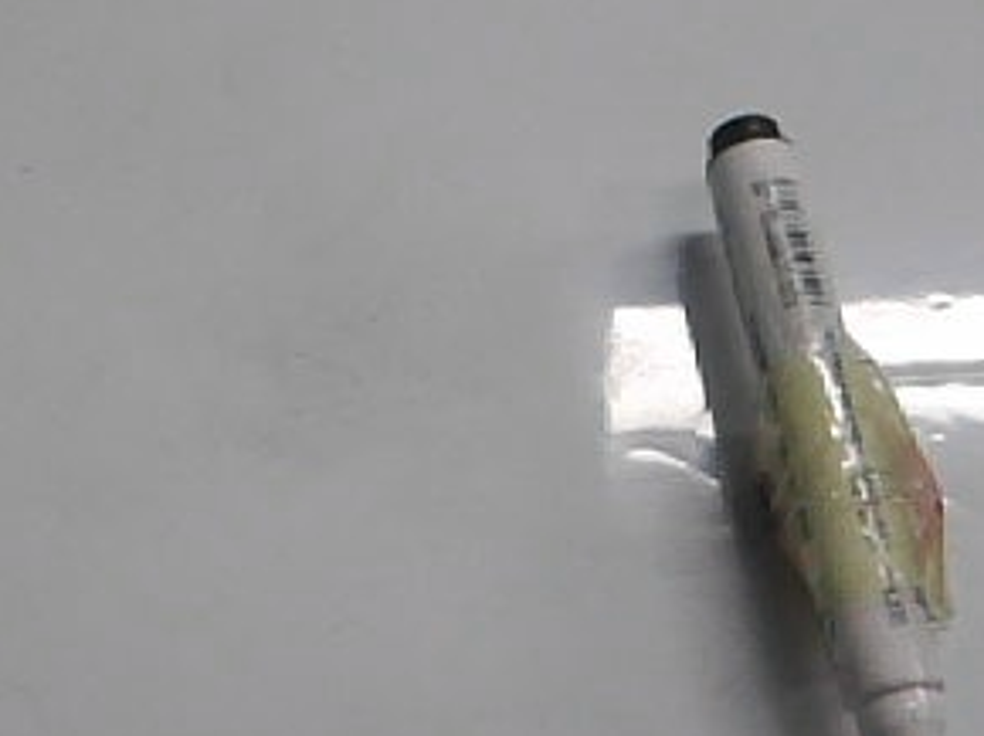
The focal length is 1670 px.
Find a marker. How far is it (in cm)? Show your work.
Location: (843, 476)
Edges: (713, 137), (942, 725)
Apparent size = √((942 - 713)² + (725 - 137)²) = 631 px
Real size ≈ 10.8 cm
Depth = focal length · real size / apparent size = 1670 · 10.8 / 631 = 28.6 cm
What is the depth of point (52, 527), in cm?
28.9
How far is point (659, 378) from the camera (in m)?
0.303
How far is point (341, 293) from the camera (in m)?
0.309
